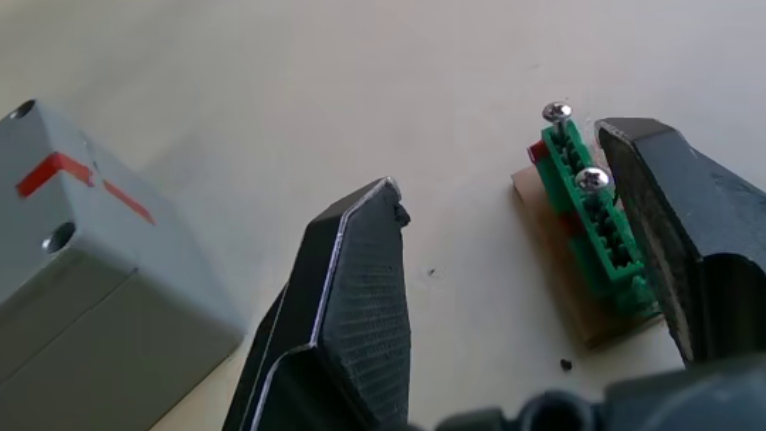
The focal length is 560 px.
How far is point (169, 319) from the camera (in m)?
0.12
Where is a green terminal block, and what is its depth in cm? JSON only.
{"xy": [597, 230], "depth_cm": 10.8}
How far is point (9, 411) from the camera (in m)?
0.10
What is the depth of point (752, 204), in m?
0.07
